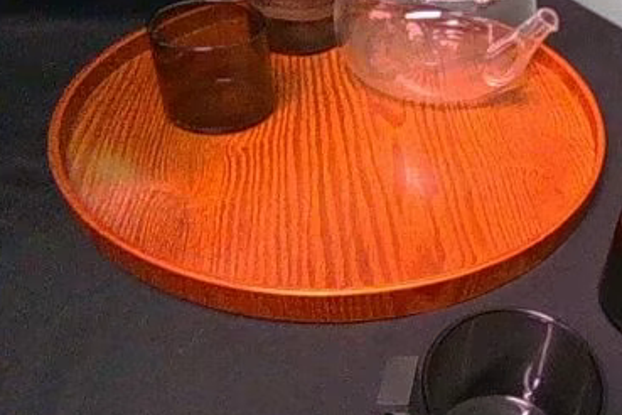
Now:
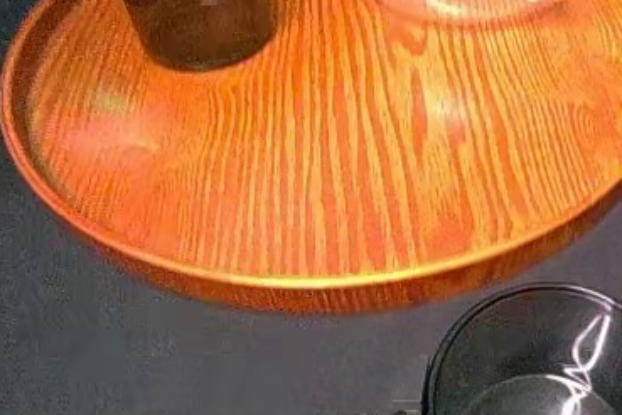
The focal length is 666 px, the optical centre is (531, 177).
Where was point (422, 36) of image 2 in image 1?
[401, 112]
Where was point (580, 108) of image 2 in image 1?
[531, 172]
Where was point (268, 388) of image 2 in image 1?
[279, 374]
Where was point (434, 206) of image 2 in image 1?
[412, 240]
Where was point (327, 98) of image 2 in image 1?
[322, 158]
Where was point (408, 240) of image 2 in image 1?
[392, 265]
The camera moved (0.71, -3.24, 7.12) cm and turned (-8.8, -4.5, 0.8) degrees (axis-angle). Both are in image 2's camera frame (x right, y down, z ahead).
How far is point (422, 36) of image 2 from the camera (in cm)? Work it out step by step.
Same point in image 1: (401, 112)
Lens distortion: small
With the camera's turn undone = (401, 112) rotated by (8.8, 4.5, -0.8) degrees = (450, 9)
Disparity in x = 450 - 422 = 28 px
Pixels from centre = 450 - 531 = -81 px
Depth = (focal length * move right - pixels from centre * move ahead) / disparity = (666 * 0.71 - (-81) * 7.12) / 28 = (472.86 - (-576.72)) / 28 = 1049.58 / 28 = 37.5 cm
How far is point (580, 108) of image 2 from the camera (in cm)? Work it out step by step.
Same point in image 1: (531, 172)
Lens distortion: small
With the camera's turn undone = (531, 172) rotated by (8.8, 4.5, -0.8) degrees = (583, 68)
Disparity in y = 68 - 108 = -40 px
Pixels from centre = 68 - 177 = -109 px
Depth = (focal length * move down - pixels from centre * move ahead) / disparity = (666 * (-3.24) - (-109) * 7.12) / (-40) = (-2157.84 - (-776.08)) / (-40) = -1381.76 / (-40) = 34.5 cm
